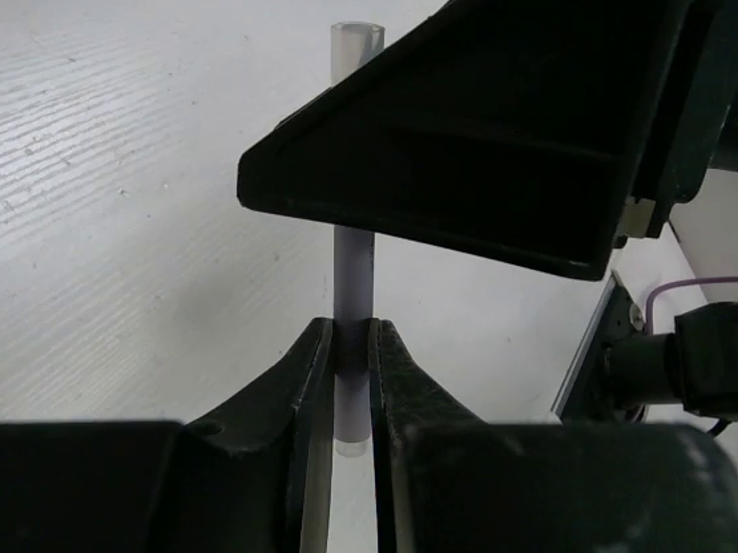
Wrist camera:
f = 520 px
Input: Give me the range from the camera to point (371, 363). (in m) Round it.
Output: 0.11 m
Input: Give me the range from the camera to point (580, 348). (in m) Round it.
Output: 0.47 m
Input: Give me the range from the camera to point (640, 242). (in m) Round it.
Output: 0.61 m
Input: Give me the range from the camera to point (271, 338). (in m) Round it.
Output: 0.27 m
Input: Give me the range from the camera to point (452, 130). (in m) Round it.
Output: 0.11 m
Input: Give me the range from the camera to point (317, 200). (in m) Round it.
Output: 0.11 m
